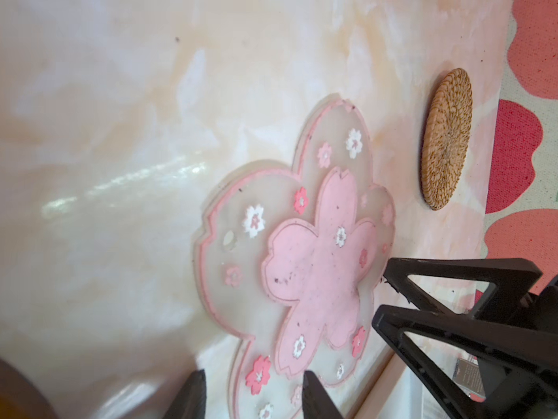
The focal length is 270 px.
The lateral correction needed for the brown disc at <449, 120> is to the right.
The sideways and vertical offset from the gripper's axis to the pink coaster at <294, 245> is 0.02 m right and 0.03 m up.
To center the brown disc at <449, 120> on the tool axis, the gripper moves 0.16 m right and 0.07 m up.
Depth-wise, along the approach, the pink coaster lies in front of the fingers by 0.04 m.
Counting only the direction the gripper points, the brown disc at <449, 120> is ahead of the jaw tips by 0.17 m.
